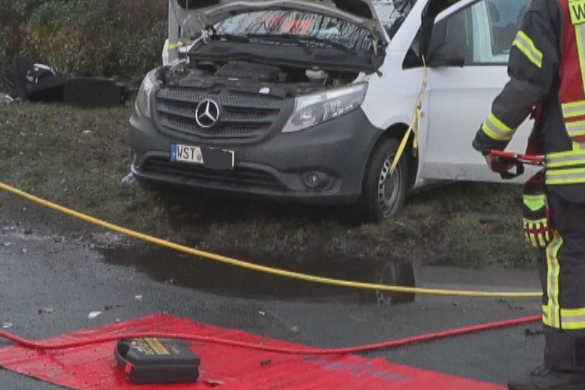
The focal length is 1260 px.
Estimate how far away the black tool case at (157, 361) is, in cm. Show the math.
Edges: (116, 361), (200, 361)
Physical size ≈ 35.3 cm
Apparent size = 200 - 116 = 84 px
Distance from the camera = focal length × physical size / apparent size = 1260 × 35.3 / 84 = 529.5 cm
